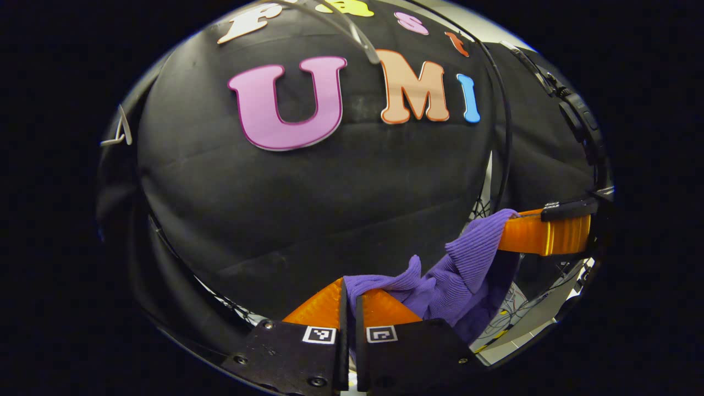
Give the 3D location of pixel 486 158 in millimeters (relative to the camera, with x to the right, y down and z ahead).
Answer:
(622, -223, 609)

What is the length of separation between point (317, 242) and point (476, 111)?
32.95 inches

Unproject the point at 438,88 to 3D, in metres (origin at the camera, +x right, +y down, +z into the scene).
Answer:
(0.298, -0.432, 0.425)

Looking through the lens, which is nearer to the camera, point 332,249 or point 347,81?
point 347,81

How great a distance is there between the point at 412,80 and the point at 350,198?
0.452m

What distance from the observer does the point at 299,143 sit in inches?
15.15

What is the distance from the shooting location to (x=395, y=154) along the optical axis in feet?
1.579

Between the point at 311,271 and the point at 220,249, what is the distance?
294mm

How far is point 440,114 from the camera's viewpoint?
1.557 feet

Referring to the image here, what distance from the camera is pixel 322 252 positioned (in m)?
0.507

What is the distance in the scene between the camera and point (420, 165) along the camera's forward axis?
1.741 ft

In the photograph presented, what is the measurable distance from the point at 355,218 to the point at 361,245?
0.114 m

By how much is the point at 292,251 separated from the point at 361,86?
1.815ft

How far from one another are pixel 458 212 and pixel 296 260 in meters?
0.669

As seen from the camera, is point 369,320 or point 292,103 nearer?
point 369,320

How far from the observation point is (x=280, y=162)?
0.382m

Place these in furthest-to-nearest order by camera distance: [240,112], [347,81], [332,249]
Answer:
1. [332,249]
2. [347,81]
3. [240,112]

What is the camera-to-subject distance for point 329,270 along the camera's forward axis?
0.543 m

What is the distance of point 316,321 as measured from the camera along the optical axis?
0.074 meters

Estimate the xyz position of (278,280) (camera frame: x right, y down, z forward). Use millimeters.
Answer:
(-234, 292, 480)

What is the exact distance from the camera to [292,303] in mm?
530

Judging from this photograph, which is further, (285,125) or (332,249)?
(332,249)

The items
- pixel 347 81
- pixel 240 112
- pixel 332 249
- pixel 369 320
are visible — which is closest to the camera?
pixel 369 320
